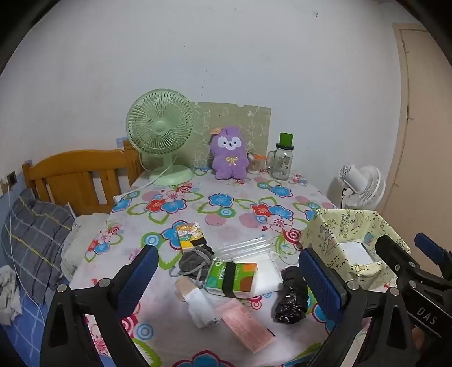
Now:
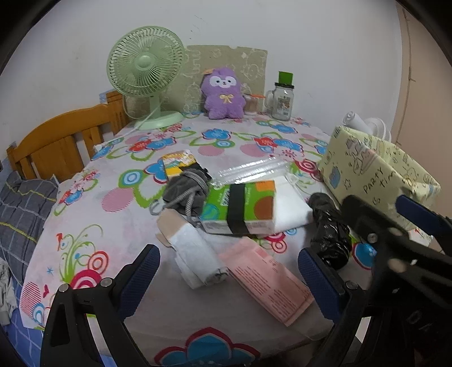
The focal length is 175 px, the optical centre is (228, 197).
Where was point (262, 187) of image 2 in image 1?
[247, 268]
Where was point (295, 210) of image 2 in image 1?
[270, 281]
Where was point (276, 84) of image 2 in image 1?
[277, 145]
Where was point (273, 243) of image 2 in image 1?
[252, 302]
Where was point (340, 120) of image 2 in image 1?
[338, 171]
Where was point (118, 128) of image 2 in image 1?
[133, 175]
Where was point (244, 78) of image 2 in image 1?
[249, 136]
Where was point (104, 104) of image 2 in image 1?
[121, 149]
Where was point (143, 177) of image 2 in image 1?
[161, 241]
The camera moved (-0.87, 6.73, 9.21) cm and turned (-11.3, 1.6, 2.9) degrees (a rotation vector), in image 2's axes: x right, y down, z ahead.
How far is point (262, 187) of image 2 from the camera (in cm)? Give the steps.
Match in image 1: (247, 268)
Lens distortion: too large to triangulate
Depth by eye ≈ 18.0 cm
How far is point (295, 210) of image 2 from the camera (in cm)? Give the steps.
Match in image 1: (270, 281)
Lens distortion: too large to triangulate
Depth by eye ≈ 18.6 cm
